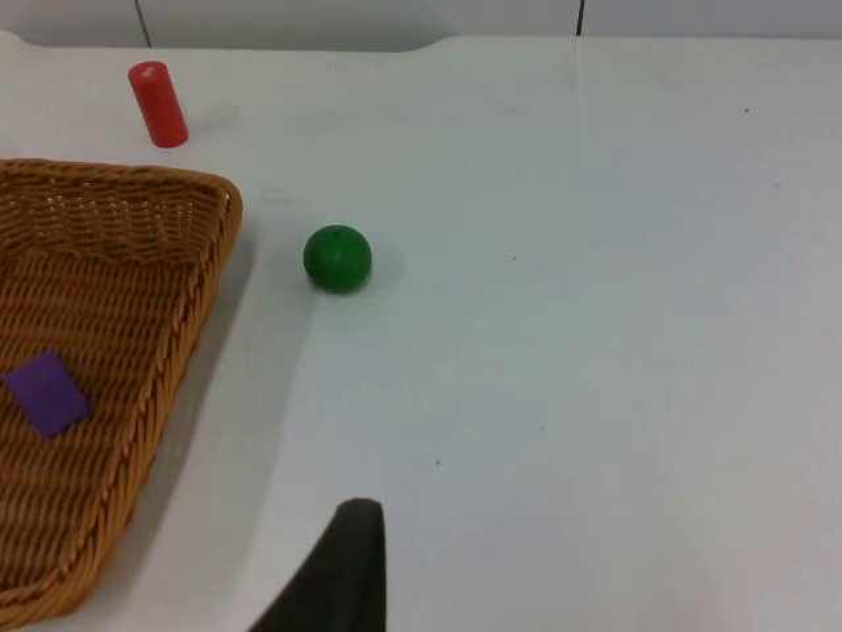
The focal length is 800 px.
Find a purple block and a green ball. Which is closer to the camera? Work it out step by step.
Purple block: at (42, 387), depth ≈ 43.5 cm
Green ball: at (337, 253), depth ≈ 49.0 cm
Compare the depths: 43.5 < 49.0
Answer: purple block
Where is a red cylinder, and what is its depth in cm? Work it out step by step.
Pixel: (150, 79)
Endpoints: (144, 62), (172, 147)
Size in the image = √((172 − 144)² + (147 − 62)²) = 89 px
Real size ≈ 6.4 cm
Distance = focal length × real size / size in the image = 800 × 6.4 / 89 = 57.5 cm
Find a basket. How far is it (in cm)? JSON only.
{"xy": [115, 250], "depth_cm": 53.7}
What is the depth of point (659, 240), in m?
0.54
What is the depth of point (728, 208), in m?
0.56
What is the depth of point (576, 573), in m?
0.39
